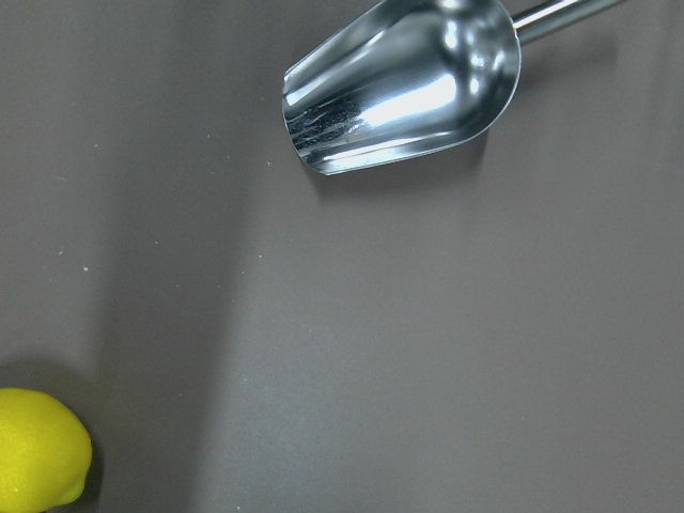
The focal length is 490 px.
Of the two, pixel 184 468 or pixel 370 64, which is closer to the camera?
pixel 370 64

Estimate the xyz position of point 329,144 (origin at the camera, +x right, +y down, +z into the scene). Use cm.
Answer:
(-0.9, -7.1, 31.9)

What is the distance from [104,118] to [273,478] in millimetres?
276

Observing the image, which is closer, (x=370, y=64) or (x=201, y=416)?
(x=370, y=64)

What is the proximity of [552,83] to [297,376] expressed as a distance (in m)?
0.267

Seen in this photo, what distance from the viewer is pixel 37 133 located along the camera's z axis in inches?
12.96

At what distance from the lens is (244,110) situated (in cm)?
33.2

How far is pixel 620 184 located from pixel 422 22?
0.177 meters

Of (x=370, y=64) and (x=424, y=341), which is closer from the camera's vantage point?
(x=370, y=64)

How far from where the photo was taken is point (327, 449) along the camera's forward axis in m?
0.354

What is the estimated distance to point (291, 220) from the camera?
0.339 meters

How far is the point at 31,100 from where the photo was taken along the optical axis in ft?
1.074

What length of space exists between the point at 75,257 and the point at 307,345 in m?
0.170

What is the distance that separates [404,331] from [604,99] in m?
0.210

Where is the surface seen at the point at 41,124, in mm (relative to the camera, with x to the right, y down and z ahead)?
(-202, -87, 329)

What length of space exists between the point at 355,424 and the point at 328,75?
0.782 ft

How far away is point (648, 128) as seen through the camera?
0.340m

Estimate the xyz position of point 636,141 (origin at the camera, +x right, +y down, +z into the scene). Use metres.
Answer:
(0.203, -0.078, 0.341)

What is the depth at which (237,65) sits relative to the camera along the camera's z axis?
0.329 metres

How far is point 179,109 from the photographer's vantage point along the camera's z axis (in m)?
0.331

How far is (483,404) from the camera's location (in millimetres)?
355
